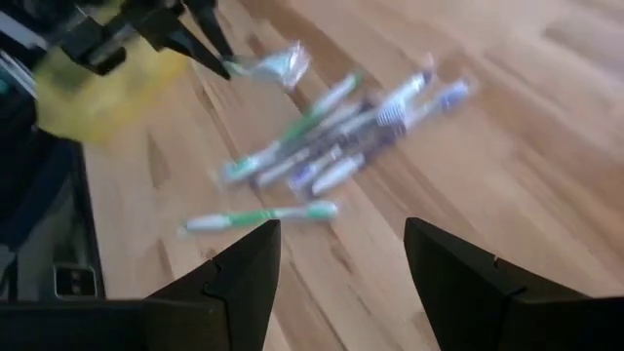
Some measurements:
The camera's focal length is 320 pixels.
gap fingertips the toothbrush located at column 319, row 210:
19.4 cm
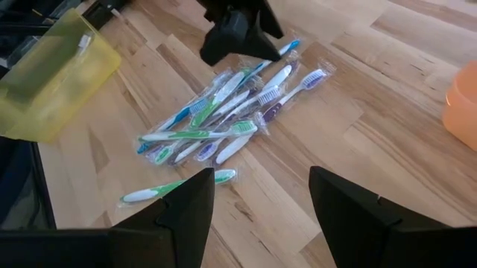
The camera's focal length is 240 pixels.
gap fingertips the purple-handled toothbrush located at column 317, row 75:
22.5 cm
